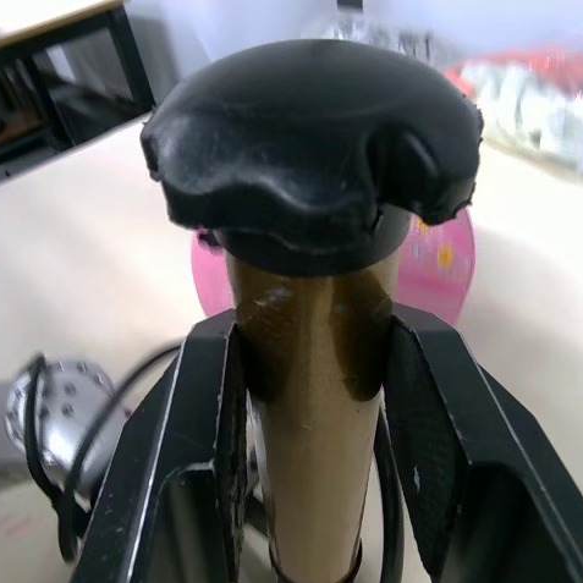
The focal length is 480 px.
Determine the physical width of the black knob handle. Report lengths in centimeters. A rough figure will do.
Answer: 4
distance from camera to the black knob handle in centimeters? A rough figure will do.
Answer: 6
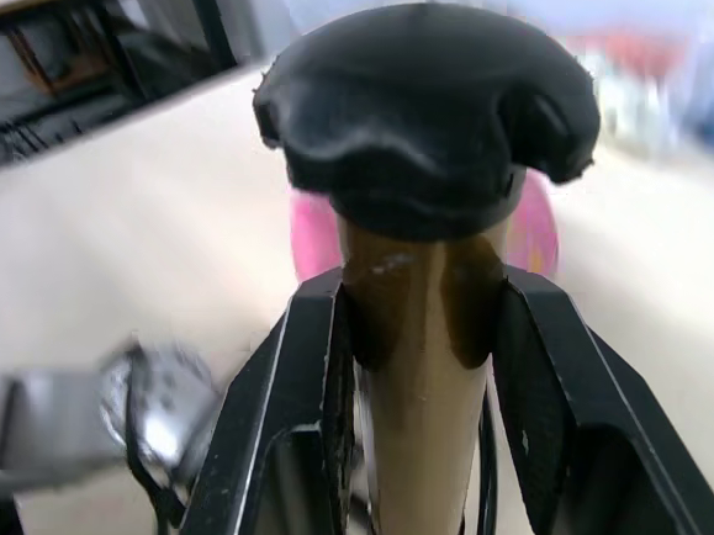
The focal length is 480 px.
Determine the physical width of the black knob. Report lengths in centimeters. A rough figure will do.
Answer: 4
distance from camera to the gold tube in centimeters? A rough figure will do.
Answer: 7
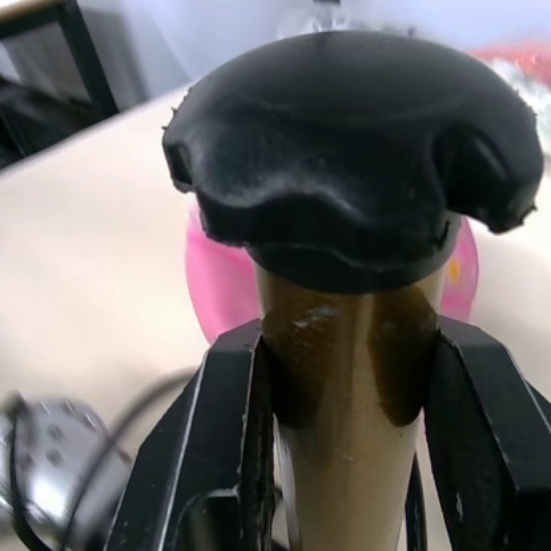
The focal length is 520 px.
distance from camera to the gold tube in centimeters? A rough figure will do.
Answer: 7
